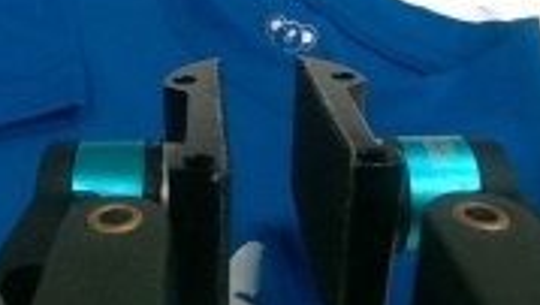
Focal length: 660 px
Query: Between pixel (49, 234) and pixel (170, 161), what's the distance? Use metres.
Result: 0.018m
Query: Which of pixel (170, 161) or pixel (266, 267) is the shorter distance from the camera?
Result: pixel (170, 161)
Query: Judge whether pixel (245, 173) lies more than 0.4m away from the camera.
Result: nope
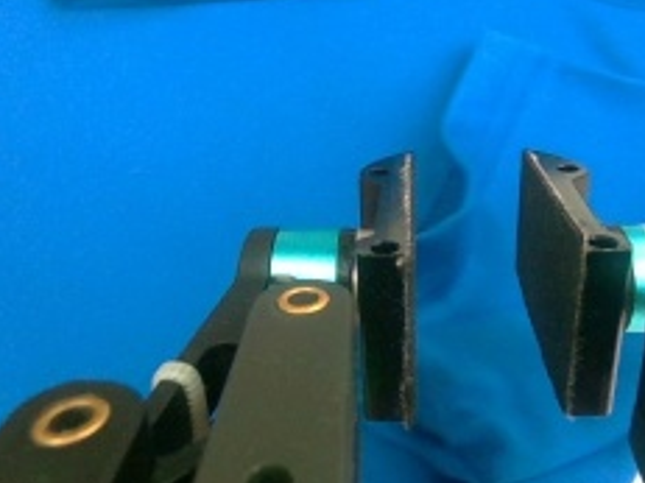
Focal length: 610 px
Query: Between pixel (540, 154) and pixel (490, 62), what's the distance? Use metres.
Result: 0.071m
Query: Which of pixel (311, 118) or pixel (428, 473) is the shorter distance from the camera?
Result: pixel (428, 473)
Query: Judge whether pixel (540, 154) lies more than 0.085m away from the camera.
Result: yep
